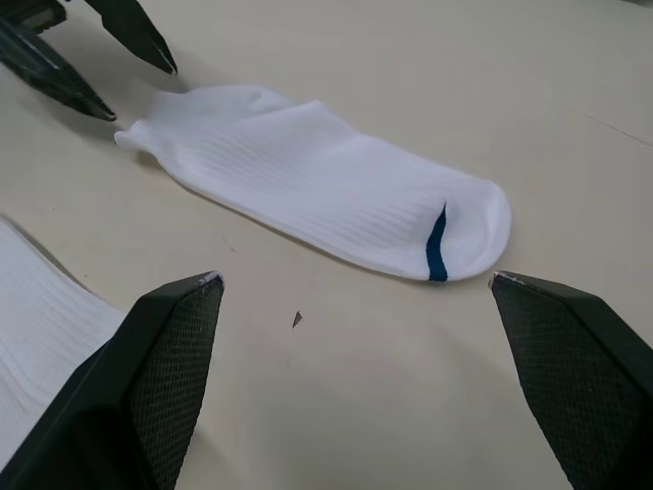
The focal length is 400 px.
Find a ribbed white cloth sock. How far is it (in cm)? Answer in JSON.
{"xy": [398, 213], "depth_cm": 20.8}
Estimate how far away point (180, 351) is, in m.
0.074
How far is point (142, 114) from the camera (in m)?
0.246
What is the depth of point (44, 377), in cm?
15.2
